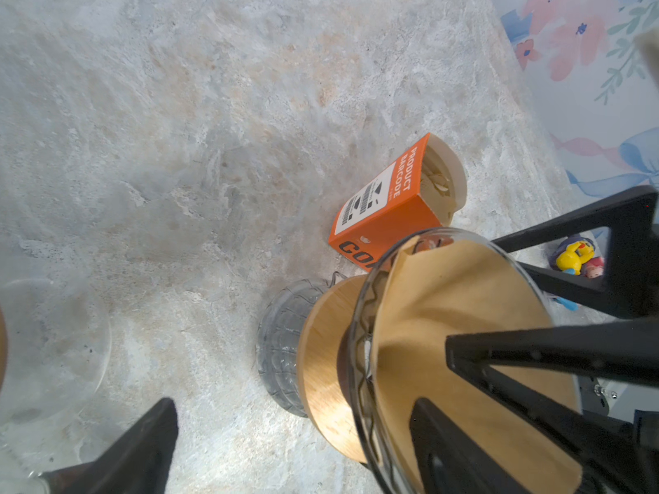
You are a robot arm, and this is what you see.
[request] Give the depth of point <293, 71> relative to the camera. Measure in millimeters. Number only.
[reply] 306
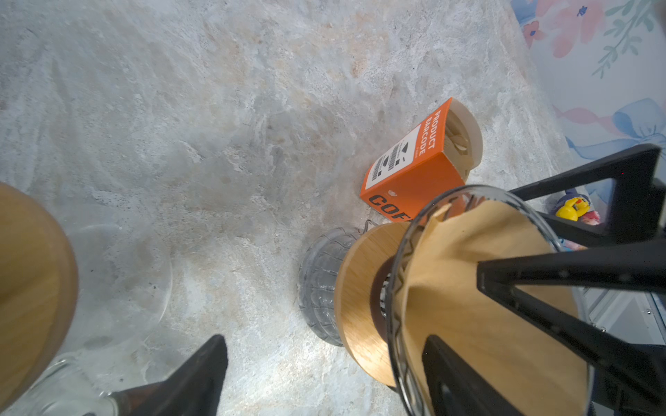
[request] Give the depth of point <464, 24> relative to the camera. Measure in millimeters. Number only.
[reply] 384
